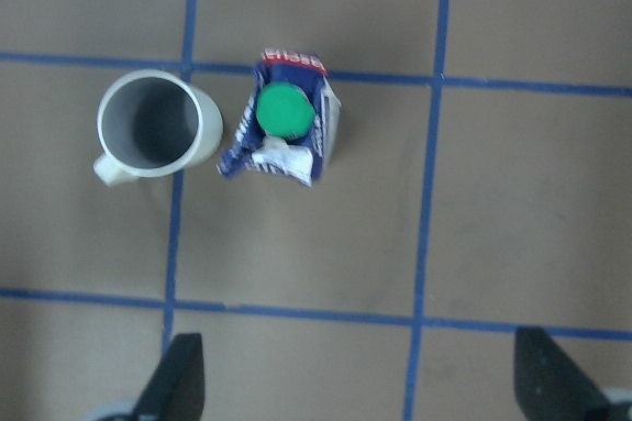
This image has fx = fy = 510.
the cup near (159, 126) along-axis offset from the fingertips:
341 millimetres
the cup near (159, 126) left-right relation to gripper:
left
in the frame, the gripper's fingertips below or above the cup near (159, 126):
below
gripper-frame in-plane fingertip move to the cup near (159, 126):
165 millimetres left, 50 millimetres up
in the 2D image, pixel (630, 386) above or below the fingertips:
below
